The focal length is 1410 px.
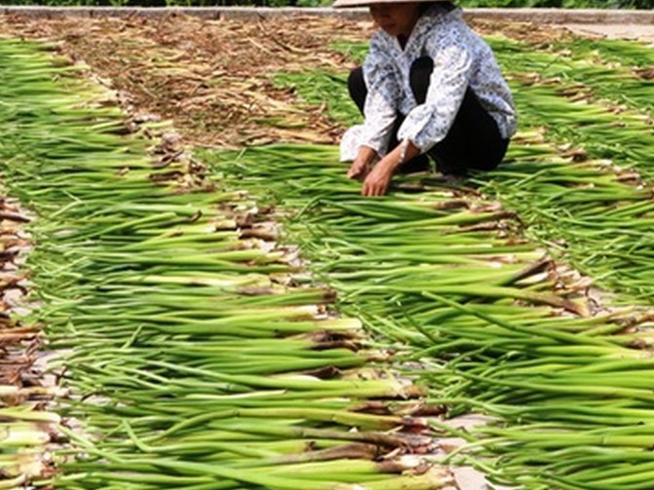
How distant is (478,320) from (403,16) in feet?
4.67

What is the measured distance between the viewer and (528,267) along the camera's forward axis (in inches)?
128

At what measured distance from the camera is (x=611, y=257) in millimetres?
3505

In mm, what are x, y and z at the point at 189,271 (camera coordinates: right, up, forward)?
(-319, -61, 3298)

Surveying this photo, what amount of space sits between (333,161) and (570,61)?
3.22 m

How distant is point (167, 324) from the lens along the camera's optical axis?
290cm

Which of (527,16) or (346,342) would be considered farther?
(527,16)

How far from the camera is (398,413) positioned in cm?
257

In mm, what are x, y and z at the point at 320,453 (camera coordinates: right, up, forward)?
(-11, -336, 2278)

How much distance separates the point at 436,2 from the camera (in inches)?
164

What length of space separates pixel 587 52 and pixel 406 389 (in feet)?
17.9

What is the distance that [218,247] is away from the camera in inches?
139

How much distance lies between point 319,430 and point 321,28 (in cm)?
710

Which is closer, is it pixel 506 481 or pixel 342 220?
pixel 506 481

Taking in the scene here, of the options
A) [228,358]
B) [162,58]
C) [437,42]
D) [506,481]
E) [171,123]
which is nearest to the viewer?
[506,481]

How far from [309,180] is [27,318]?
124 cm

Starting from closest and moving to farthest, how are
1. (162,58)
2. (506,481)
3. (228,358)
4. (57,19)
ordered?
1. (506,481)
2. (228,358)
3. (162,58)
4. (57,19)

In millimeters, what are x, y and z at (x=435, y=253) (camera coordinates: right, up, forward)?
(266, -22, 3465)

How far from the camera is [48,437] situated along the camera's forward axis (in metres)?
2.40

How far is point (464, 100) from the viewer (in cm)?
425

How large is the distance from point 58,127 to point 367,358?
2.61 m

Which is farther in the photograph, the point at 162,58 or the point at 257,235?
the point at 162,58

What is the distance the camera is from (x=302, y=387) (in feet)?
8.50
